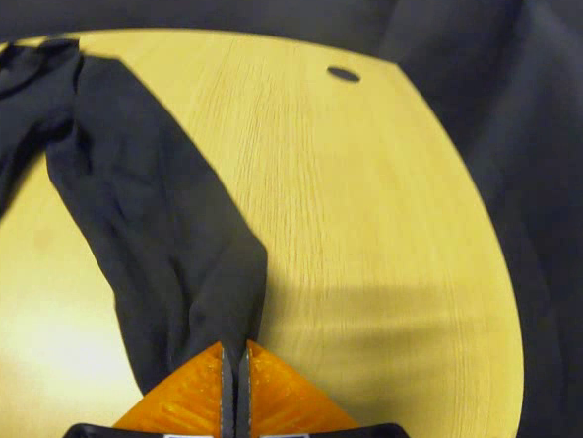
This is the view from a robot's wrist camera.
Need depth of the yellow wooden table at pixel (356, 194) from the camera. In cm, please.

Approximately 27.5 cm

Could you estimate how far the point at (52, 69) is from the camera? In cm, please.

Approximately 28.3 cm

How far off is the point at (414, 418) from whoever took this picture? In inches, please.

Approximately 6.7 in

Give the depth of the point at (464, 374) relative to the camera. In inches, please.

Approximately 7.8 in

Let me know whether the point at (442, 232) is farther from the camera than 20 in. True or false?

False

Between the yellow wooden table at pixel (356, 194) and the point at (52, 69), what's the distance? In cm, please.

Approximately 39.2 cm

